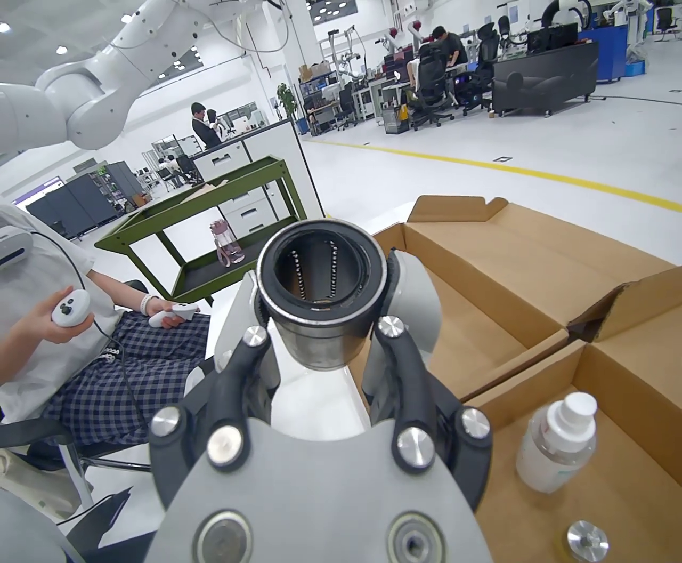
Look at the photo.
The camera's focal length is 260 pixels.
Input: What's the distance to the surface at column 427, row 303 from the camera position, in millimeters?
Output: roughly 97 millimeters
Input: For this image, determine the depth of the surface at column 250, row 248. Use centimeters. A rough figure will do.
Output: roughly 131 centimeters
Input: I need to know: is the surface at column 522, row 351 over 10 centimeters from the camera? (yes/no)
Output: yes
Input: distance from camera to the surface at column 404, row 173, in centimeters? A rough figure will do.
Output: roughly 270 centimeters
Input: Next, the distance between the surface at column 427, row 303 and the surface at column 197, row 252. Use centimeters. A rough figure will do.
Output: roughly 298 centimeters
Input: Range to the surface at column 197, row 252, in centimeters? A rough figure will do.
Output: roughly 269 centimeters
